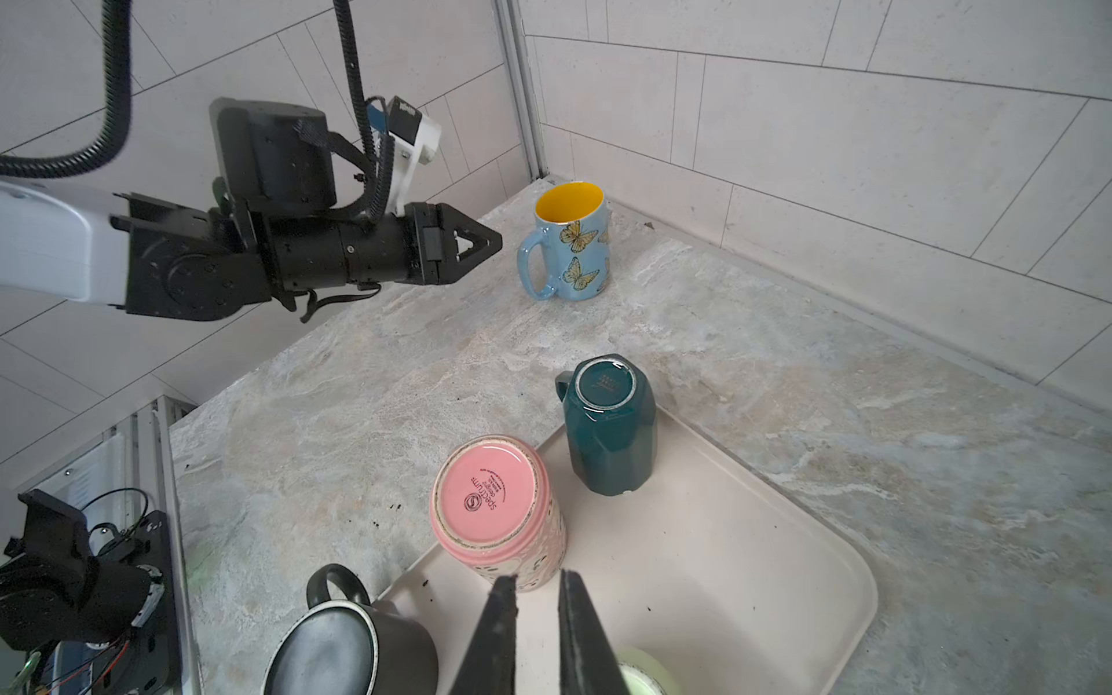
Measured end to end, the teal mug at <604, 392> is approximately 12.1 cm.
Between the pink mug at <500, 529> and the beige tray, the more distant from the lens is the beige tray.
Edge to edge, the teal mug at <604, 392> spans 7.3 cm.
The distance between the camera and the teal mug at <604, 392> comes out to 29.9 cm.
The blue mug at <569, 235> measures 10.6 cm across.
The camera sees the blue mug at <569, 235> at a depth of 44.9 cm.
